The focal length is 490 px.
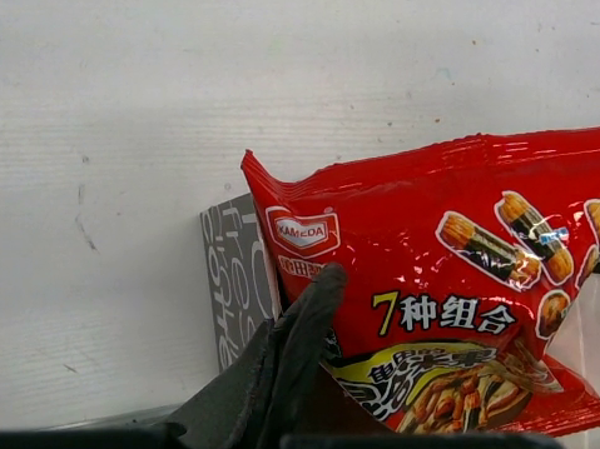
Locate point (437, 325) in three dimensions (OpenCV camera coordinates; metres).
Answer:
(0.033, 0.024, 0.114)

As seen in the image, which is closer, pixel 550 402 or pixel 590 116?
pixel 550 402

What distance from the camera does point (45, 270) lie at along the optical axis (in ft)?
1.018

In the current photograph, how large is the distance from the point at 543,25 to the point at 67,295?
436 mm

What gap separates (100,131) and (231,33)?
4.42 inches

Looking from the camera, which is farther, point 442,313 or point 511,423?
point 511,423

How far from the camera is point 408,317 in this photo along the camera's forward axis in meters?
0.114

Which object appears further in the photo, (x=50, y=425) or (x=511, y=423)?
(x=50, y=425)

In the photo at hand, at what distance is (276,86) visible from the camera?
0.354 meters

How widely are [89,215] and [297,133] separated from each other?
0.153 metres

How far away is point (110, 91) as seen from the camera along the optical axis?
323 millimetres

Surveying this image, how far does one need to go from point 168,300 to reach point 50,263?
0.253 feet

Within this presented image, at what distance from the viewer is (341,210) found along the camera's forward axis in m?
0.114

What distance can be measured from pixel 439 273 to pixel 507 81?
0.359 metres

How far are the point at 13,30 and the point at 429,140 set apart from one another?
0.297 meters

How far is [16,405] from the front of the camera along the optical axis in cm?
30.4

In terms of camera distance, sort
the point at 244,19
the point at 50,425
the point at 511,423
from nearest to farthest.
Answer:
the point at 511,423 < the point at 50,425 < the point at 244,19

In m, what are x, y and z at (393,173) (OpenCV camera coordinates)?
(0.023, -0.013, 0.121)

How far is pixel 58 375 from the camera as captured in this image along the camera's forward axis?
12.26 inches

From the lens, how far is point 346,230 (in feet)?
0.368

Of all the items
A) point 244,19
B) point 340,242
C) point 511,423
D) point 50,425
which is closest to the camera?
point 340,242

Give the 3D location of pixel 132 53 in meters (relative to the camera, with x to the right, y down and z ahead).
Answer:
(-0.110, -0.113, 0.327)

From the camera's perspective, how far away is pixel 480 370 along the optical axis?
0.147 metres
